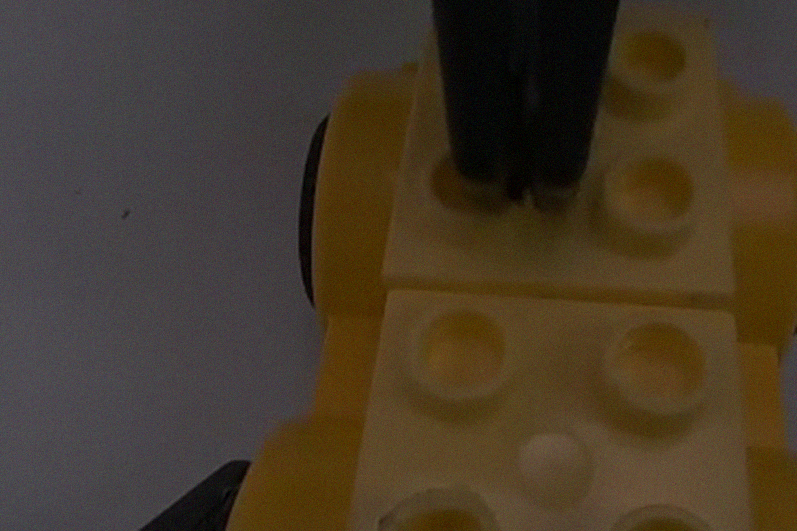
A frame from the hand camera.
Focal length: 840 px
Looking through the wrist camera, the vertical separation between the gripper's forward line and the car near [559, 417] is 0.027 m up.
